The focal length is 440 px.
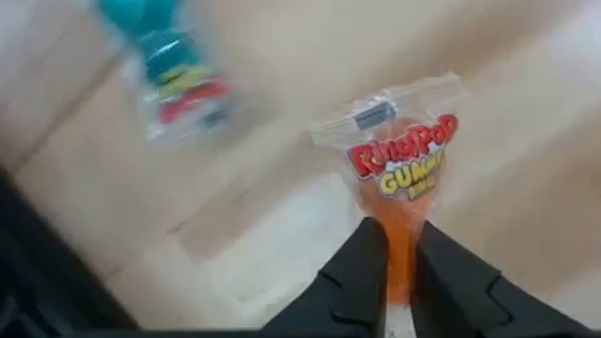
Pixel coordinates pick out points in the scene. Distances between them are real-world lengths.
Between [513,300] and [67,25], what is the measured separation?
15.9 centimetres

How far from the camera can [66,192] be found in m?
0.18

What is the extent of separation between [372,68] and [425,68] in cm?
1.5

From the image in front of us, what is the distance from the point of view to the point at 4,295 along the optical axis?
171mm

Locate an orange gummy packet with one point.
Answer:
(397, 166)

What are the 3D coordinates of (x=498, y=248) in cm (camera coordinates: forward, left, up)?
(12.8, -6.0, -2.4)

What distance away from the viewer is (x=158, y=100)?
144mm

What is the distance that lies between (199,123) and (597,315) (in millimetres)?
138

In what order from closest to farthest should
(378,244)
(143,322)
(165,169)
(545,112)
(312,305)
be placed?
(312,305) → (378,244) → (545,112) → (165,169) → (143,322)

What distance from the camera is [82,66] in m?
0.16

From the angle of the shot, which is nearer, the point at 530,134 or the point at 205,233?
the point at 530,134

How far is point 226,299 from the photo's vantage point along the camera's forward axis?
0.17 meters

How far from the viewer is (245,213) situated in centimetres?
15.6

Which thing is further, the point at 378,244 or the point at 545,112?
the point at 545,112

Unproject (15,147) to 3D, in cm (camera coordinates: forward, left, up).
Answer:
(18.3, 10.8, 0.8)

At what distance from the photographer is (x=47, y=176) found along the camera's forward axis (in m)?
0.18

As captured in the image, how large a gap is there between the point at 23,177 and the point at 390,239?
15.8 cm

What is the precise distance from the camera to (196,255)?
169 millimetres
